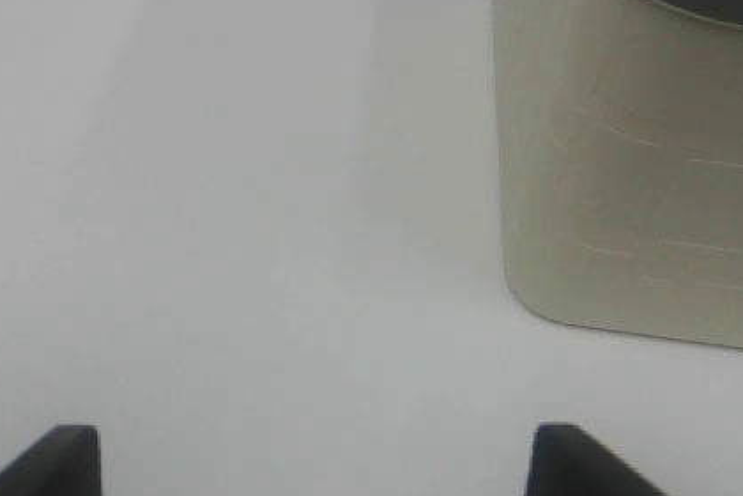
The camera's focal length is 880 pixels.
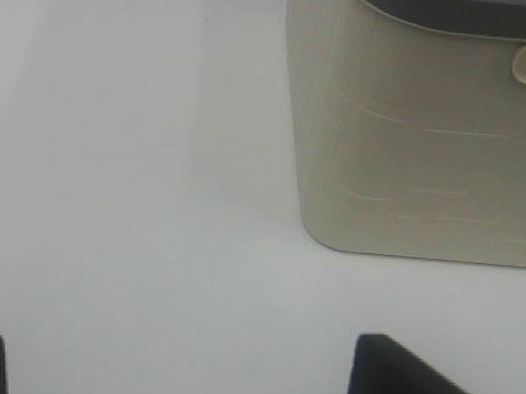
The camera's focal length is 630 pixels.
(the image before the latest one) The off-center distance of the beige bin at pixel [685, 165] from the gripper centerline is 15 centimetres to the right.
